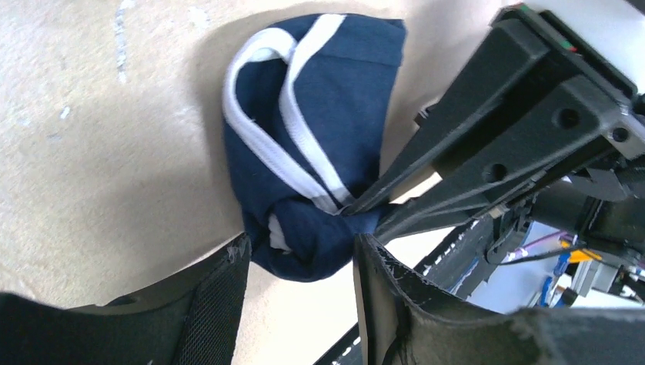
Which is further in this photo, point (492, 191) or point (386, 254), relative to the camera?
point (492, 191)

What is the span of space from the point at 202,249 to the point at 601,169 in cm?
24.2

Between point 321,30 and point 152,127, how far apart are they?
77 millimetres

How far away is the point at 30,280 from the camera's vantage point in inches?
4.29

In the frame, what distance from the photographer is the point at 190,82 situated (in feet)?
0.401

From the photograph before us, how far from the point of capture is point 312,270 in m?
0.149

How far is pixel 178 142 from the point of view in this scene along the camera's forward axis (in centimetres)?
12.6

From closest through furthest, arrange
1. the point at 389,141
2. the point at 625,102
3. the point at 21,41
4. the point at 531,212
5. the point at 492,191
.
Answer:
the point at 21,41 < the point at 625,102 < the point at 492,191 < the point at 389,141 < the point at 531,212

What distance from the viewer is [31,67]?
0.306 feet

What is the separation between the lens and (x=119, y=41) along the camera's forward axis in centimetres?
10.4

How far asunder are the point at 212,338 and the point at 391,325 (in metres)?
0.052

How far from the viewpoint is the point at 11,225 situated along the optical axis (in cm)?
10.1

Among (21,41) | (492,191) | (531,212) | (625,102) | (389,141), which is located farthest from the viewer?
(531,212)

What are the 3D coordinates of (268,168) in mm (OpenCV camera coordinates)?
(-23, -6, 141)

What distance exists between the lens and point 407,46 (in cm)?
19.5

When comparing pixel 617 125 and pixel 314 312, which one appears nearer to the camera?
pixel 617 125

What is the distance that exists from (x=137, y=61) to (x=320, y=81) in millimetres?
72

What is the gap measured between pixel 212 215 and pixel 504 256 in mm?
432

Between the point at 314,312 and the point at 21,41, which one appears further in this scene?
the point at 314,312

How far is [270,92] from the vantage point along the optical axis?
5.50 inches

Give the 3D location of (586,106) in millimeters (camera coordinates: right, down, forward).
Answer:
(94, -27, 115)

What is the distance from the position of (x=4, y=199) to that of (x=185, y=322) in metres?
0.072

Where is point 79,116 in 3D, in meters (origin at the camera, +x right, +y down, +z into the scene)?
(-0.076, -0.021, 0.104)
